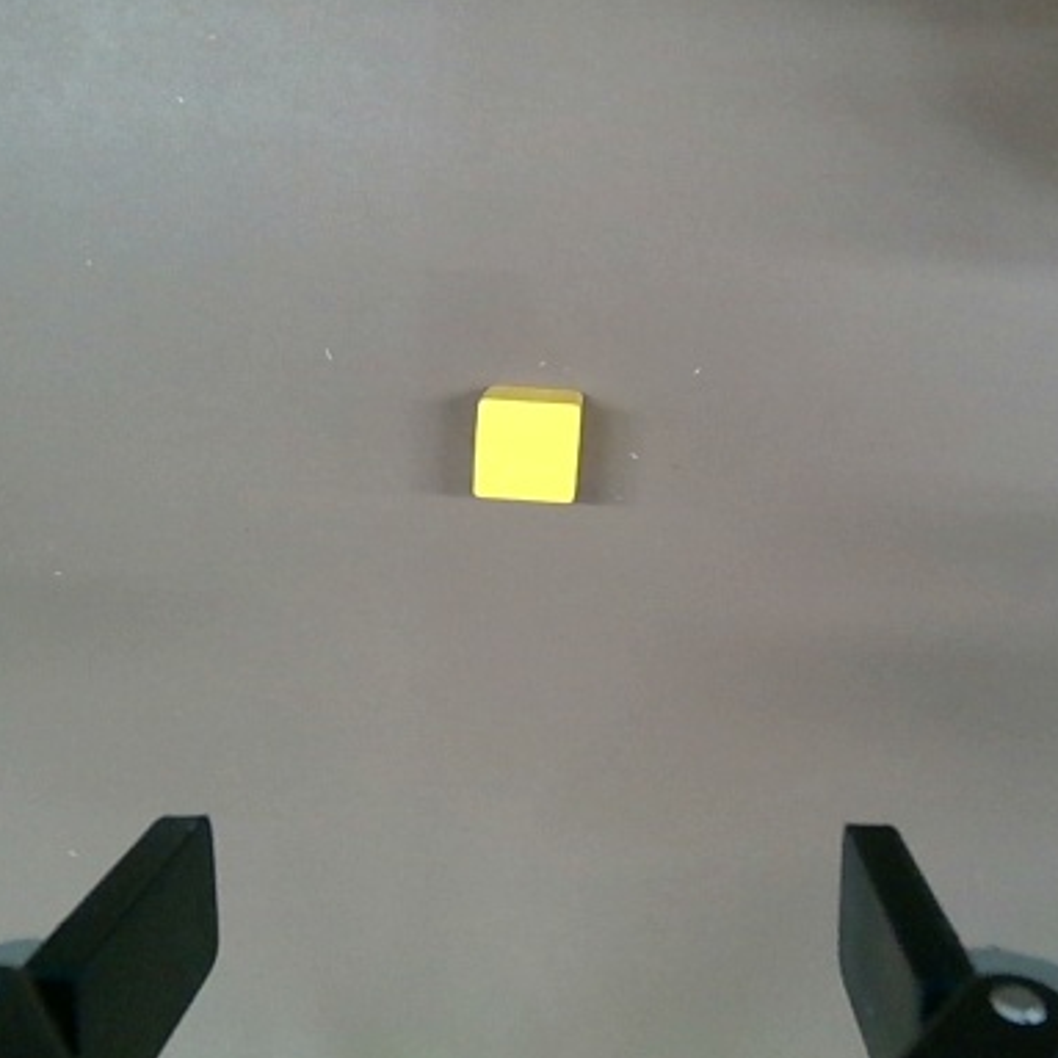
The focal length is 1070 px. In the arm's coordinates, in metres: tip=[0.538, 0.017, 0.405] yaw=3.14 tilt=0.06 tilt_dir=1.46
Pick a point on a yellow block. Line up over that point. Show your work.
Yellow block: at (526, 437)
Where the gripper would land: (586, 438)
Offset right in the image ≈ -0.028 m
Offset up in the image ≈ 0.008 m
Image right, in the arm's axes = (cos(yaw), sin(yaw)) = (cos(3.14), sin(3.14)) = (-1.000, 0.002)
Image up, in the arm's axes = (-sin(yaw), cos(yaw)) = (-0.002, -1.000)
Move = offset right * image right + offset up * image up = -0.028 * (-1.000, 0.002) + 0.008 * (-0.002, -1.000) = (0.028, -0.008) m
Goal = tip + move = (0.538, 0.017) + (0.028, -0.008) = (0.566, 0.009) m
Length of the move = sqrt(0.028^2 + (-0.008)^2) = 0.029 m
Lined up to begin with (within 0.02 m)? 0.029 >= 0.02, so no
